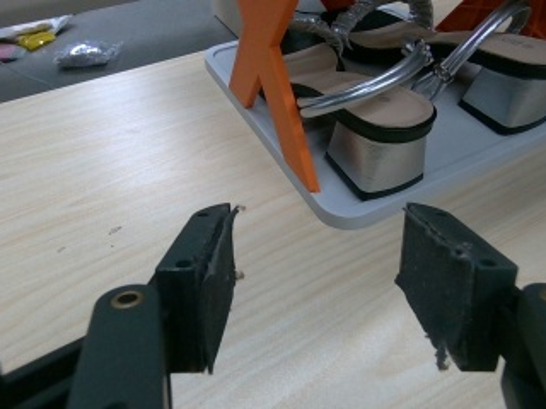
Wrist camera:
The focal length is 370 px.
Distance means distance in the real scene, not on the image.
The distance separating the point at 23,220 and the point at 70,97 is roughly 5.9 in.
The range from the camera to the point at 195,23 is 80.2 in.
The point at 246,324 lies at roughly 7.7 in from the camera.
